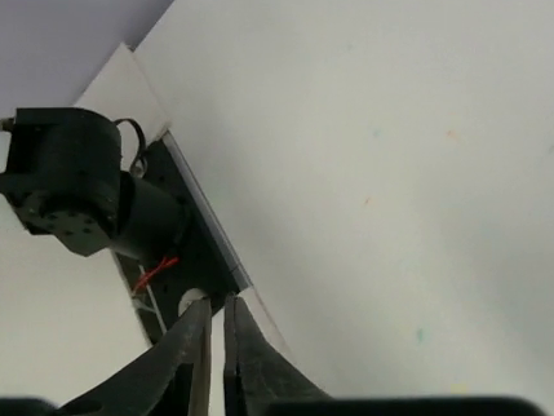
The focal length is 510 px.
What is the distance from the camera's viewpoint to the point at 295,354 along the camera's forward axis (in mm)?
322

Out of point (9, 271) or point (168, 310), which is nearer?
point (168, 310)

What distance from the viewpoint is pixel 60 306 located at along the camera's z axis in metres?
0.495

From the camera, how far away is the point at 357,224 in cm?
33.3

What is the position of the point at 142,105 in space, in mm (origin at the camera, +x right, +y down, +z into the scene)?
(-142, -108, 537)

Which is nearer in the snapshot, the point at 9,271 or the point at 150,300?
the point at 150,300

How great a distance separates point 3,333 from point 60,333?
0.121m

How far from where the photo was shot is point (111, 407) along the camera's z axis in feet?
0.226

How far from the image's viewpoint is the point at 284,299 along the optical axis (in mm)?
343

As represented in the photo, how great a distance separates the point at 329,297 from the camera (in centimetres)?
32.4

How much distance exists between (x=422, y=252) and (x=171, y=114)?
0.985 ft

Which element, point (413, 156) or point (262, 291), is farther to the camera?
point (262, 291)

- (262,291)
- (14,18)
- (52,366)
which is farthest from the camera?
(14,18)

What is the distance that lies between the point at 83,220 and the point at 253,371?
0.267 metres

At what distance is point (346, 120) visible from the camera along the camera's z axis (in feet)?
1.213

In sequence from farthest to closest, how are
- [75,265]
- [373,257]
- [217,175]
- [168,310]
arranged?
[75,265]
[217,175]
[168,310]
[373,257]

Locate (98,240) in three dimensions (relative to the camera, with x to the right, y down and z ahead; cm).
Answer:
(-12.6, 2.3, 35.1)

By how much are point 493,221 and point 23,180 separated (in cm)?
27.4

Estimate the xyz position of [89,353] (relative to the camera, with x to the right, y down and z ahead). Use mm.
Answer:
(-168, 130, 439)

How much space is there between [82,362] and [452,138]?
14.06 inches

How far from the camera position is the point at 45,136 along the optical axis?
1.063 ft

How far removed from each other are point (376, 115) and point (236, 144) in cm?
12.5

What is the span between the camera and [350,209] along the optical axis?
1.114 ft
